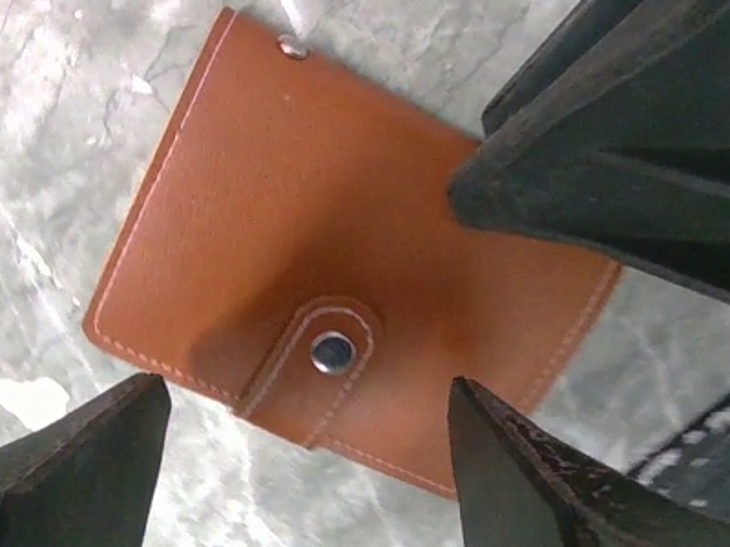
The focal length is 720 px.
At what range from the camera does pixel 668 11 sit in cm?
9.5

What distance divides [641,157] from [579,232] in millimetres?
24

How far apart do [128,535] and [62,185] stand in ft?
0.272

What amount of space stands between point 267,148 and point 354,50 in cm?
3.1

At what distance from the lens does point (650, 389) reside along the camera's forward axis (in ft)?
0.635

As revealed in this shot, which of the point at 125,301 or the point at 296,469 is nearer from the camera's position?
the point at 125,301

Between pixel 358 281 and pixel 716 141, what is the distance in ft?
0.254

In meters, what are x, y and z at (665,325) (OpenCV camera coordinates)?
(0.078, 0.014, 0.188)

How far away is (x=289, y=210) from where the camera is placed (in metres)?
0.154

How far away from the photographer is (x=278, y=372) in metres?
0.160

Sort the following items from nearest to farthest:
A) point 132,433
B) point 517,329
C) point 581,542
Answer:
point 581,542, point 132,433, point 517,329

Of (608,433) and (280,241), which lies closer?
(280,241)

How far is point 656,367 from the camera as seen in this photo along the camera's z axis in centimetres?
19.2

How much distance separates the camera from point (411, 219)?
15.9 cm

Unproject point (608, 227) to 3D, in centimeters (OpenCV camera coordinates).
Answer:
(4.4, -0.8, 13.3)

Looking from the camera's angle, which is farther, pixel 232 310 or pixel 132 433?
pixel 232 310

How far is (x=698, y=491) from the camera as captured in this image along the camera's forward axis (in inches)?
8.06

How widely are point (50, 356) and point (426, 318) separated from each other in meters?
0.094

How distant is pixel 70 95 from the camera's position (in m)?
0.157

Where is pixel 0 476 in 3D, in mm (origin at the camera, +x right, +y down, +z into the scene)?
(-46, 25, 86)

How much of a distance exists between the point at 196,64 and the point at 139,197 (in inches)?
1.19

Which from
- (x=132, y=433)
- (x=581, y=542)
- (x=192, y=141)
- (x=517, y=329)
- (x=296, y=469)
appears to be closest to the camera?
(x=581, y=542)

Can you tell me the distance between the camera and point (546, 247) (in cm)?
16.5
